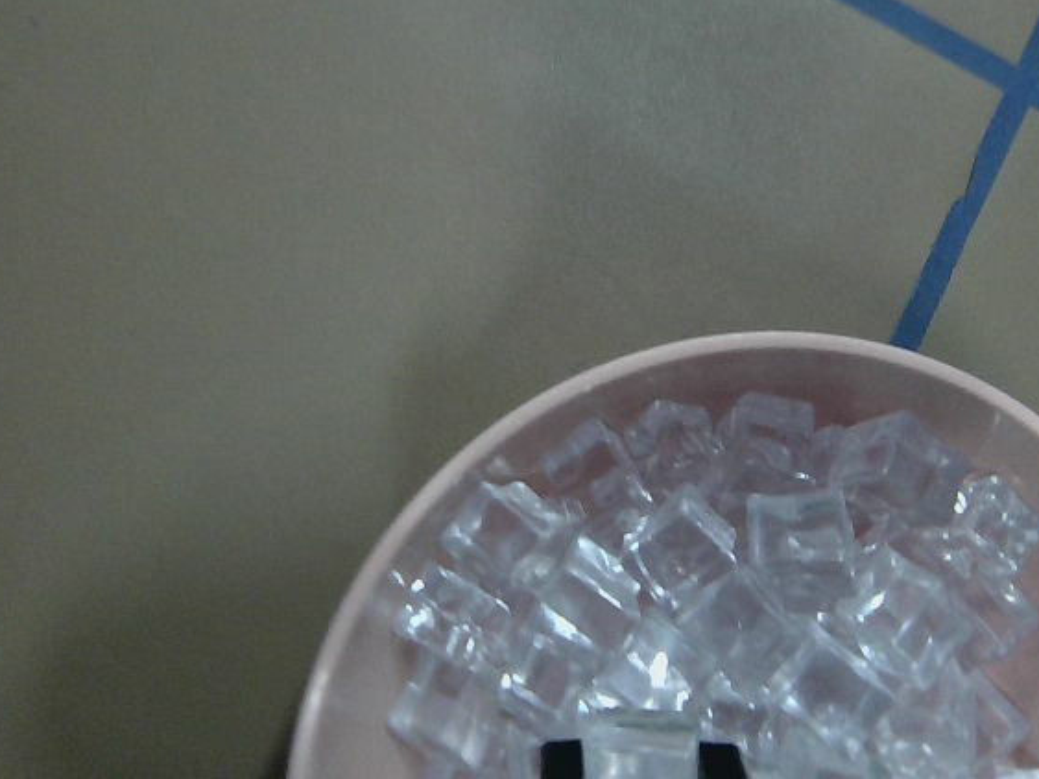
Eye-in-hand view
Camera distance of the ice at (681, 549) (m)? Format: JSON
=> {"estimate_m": 0.224}
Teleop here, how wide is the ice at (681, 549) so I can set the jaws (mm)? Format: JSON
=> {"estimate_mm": 25}
